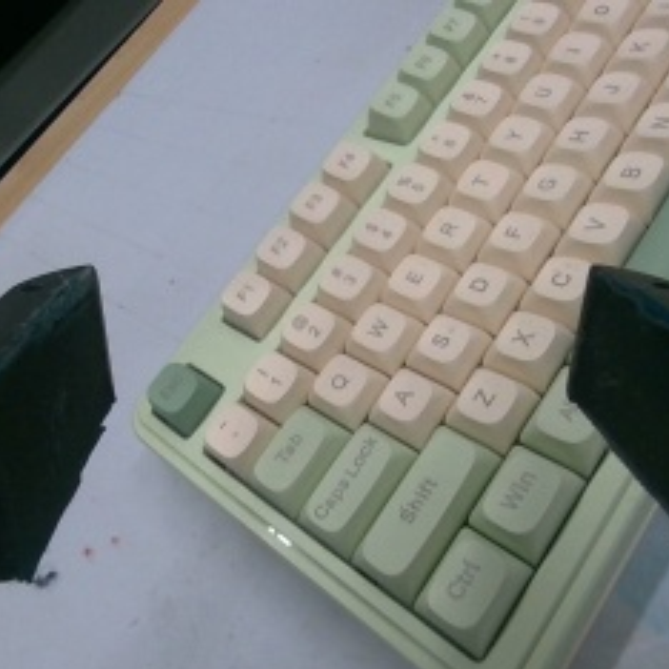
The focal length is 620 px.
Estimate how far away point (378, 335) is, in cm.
17.5
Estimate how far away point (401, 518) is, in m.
0.15
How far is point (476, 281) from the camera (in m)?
0.17
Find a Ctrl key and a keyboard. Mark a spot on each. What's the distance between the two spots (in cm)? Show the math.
Ctrl key: at (478, 578), depth: about 13.4 cm
Keyboard: at (587, 132), depth: about 18.0 cm
Offset across the image: about 12.1 cm
Depth offset = 18.0 - 13.4 = 4.6 cm
Total distance = sqrt(offset across the image^2 + depth offset^2) = sqrt(12.1^2 + 4.6^2) = 12.9 cm
